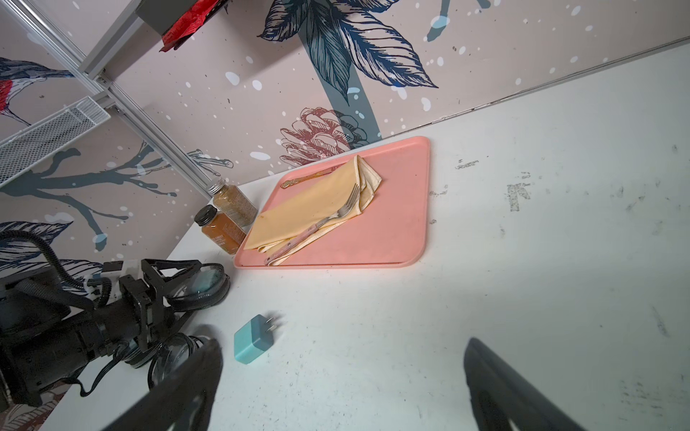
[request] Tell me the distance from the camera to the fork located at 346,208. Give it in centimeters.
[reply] 43.0 centimetres
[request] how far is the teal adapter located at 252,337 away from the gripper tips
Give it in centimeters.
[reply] 28.1 centimetres
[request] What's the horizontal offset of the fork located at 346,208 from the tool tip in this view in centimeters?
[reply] Right by 0.3 centimetres
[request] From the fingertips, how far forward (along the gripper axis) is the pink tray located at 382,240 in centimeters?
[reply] 24.3 centimetres
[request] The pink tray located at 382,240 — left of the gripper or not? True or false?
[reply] False
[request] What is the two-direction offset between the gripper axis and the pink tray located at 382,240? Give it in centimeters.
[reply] Right by 5.6 centimetres, down by 10.6 centimetres
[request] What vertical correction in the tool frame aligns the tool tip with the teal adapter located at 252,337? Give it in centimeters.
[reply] Down by 19.7 centimetres
